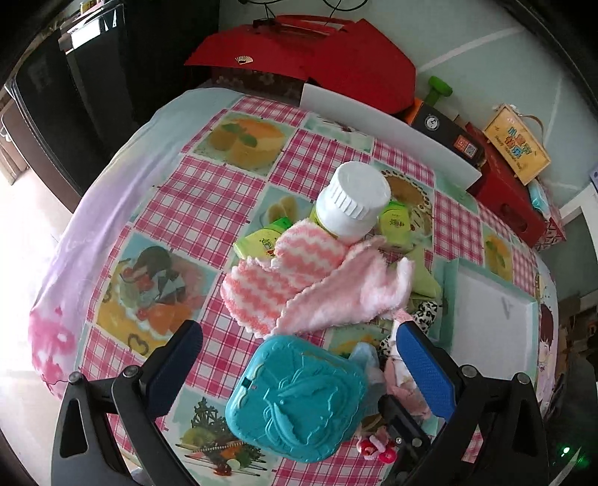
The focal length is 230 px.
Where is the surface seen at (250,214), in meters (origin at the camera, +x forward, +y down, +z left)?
(0.259, -0.050, 0.055)

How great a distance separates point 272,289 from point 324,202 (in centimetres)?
9.4

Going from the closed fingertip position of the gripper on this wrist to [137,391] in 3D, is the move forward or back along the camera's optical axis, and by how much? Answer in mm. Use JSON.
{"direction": "back", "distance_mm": 78}

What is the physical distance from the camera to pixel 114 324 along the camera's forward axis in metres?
0.181

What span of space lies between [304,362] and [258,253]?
119 mm

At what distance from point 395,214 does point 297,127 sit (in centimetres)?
20.5

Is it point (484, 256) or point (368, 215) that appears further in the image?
point (484, 256)

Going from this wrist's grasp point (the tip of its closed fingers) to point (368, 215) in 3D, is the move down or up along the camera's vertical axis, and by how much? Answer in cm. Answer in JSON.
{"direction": "up", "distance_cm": 6.8}

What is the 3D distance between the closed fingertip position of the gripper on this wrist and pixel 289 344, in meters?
0.022

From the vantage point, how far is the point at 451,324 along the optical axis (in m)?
0.222

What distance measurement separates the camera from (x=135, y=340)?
0.599 feet

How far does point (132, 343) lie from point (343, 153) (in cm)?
37.3

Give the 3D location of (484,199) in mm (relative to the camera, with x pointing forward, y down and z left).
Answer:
(411, -142, -458)

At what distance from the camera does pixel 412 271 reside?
0.195m

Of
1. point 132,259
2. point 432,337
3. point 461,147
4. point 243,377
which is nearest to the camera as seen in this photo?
point 243,377

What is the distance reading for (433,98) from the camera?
1.484 feet

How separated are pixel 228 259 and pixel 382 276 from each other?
0.158 metres

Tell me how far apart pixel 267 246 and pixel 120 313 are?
17.9cm

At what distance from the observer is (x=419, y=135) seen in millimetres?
349

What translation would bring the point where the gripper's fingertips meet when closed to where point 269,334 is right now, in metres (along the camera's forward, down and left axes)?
(0.075, 0.037, 0.026)

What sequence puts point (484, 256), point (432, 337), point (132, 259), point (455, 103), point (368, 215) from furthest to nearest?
1. point (455, 103)
2. point (484, 256)
3. point (432, 337)
4. point (132, 259)
5. point (368, 215)

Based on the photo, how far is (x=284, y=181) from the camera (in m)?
0.283

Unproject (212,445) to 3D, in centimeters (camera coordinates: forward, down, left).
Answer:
(16.1, 19.0, 8.6)

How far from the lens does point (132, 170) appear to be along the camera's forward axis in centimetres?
24.7

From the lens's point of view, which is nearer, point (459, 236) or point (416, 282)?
point (416, 282)

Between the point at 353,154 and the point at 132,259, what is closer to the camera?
the point at 132,259

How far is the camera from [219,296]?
221mm
